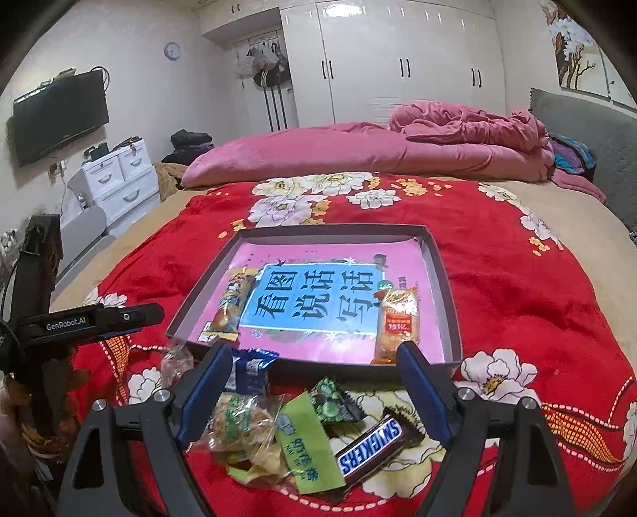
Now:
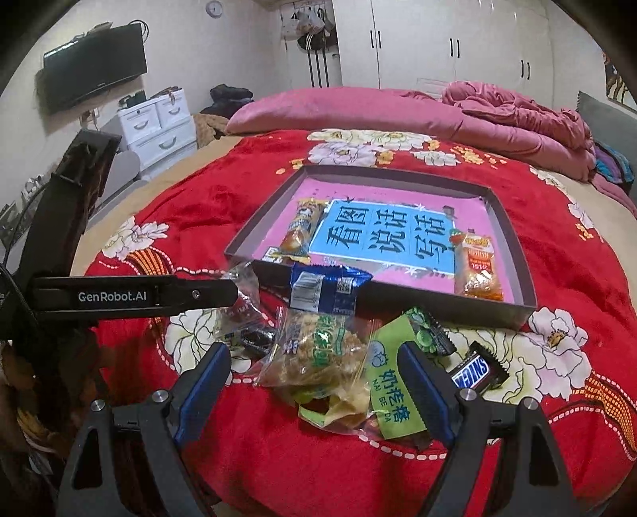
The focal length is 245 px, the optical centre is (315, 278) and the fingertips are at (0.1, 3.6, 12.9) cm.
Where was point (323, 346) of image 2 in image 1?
[232, 424]
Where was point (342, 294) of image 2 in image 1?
[252, 375]
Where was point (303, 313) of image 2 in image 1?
[220, 394]
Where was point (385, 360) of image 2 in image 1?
[293, 430]
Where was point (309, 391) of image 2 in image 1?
[234, 455]
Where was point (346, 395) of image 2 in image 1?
[258, 460]
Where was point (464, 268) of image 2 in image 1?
[382, 329]
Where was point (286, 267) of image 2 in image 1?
[211, 348]
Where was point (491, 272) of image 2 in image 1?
[410, 330]
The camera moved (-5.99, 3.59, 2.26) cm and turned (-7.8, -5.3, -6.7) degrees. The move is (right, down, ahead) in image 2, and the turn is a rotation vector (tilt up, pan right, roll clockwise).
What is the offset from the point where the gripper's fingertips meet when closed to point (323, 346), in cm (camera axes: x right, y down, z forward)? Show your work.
In image 1: (232, 424)
Lens distortion: too large to triangulate
Depth ≈ 14.0 cm
Right of the camera = (x - centre x) · depth / focal length = (323 - 315) · 14.0 / 245 = 0.5 cm
Down from the camera = (y - centre y) · depth / focal length = (346 - 278) · 14.0 / 245 = 3.9 cm
Offset = (right, down, depth) - fingertips = (0.5, 3.9, 14.0) - (0.1, 3.6, 12.9) = (0.4, 0.3, 1.1) cm
Is that point where the fingertips would close? maybe
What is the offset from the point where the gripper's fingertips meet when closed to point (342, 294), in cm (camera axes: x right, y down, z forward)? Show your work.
In image 1: (252, 375)
Lens distortion: too large to triangulate
Depth ≈ 17.3 cm
Right of the camera = (x - centre x) · depth / focal length = (342 - 315) · 17.3 / 245 = 1.9 cm
Down from the camera = (y - centre y) · depth / focal length = (294 - 278) · 17.3 / 245 = 1.1 cm
Offset = (right, down, depth) - fingertips = (1.9, 1.1, 17.3) - (0.1, 3.6, 12.9) = (1.8, -2.5, 4.4) cm
Is that point where the fingertips would close? no
